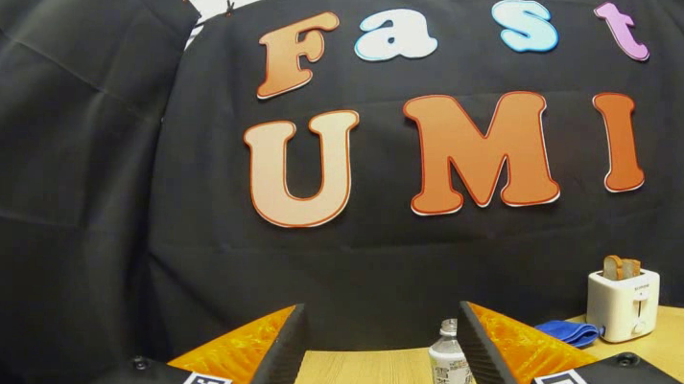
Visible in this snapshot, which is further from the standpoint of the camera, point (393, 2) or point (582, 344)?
point (393, 2)

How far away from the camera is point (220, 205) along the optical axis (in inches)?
30.99

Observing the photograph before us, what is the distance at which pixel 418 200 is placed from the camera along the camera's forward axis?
2.118 ft

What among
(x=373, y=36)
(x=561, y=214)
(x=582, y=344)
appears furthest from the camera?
(x=373, y=36)

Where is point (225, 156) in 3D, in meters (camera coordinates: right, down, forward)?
(-0.337, -0.111, 0.837)

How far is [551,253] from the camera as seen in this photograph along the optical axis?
592 mm

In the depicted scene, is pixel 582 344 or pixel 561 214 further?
pixel 561 214

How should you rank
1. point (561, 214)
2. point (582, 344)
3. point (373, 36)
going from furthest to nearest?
point (373, 36) > point (561, 214) > point (582, 344)

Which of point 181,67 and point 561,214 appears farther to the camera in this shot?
point 181,67

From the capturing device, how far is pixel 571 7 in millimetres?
633

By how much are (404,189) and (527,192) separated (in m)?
0.284

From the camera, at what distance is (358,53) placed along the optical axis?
0.812m

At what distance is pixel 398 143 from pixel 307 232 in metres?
0.315

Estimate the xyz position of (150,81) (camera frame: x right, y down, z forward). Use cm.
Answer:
(-64.8, -39.3, 80.8)

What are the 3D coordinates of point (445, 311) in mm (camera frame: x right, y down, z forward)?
(228, 317, 627)

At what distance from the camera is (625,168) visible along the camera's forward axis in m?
0.527

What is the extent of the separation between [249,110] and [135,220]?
48.9cm

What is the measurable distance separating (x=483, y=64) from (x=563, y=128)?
0.955ft

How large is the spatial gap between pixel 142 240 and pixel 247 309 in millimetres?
346

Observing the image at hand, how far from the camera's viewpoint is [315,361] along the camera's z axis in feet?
2.031

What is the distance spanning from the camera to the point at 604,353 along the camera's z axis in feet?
1.152

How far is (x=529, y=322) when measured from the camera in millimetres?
595

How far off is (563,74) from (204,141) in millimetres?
1065
